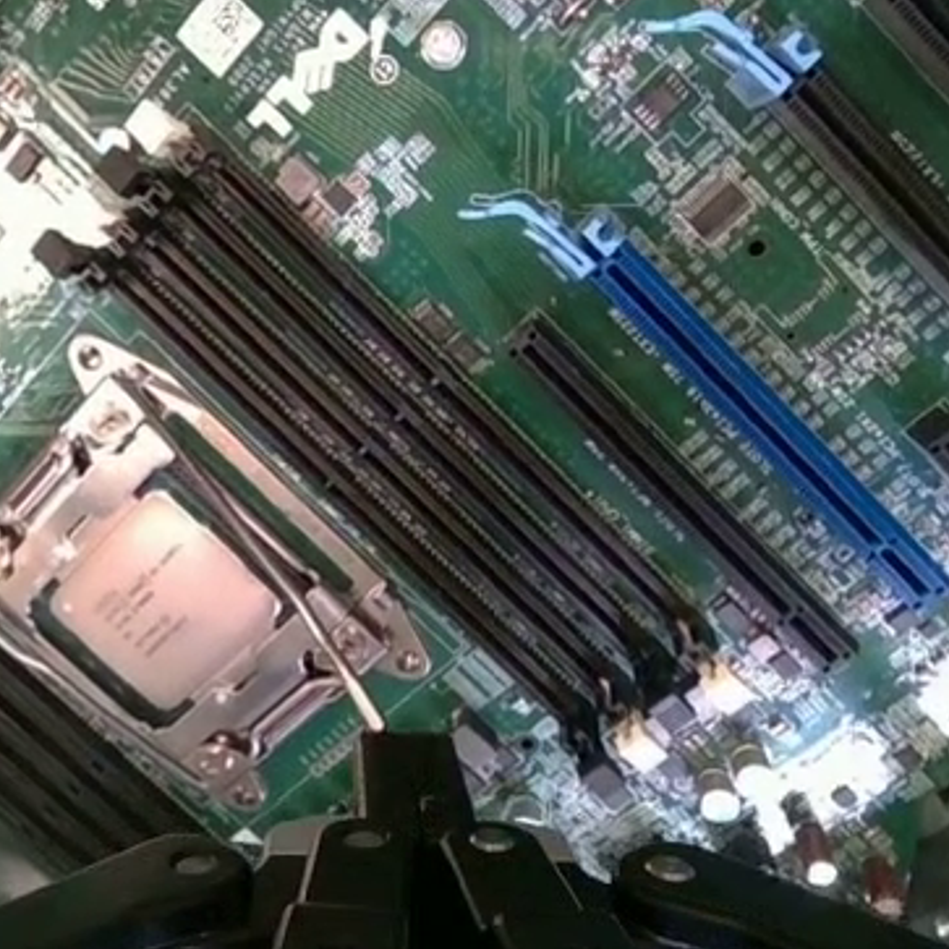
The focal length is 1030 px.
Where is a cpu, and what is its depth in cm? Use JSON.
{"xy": [152, 599], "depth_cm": 22.3}
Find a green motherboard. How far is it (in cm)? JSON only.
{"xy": [354, 179], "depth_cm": 19.3}
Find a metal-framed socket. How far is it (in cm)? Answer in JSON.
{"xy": [16, 534], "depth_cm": 23.0}
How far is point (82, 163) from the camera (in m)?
0.202
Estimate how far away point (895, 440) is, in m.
0.190
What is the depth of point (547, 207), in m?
0.188
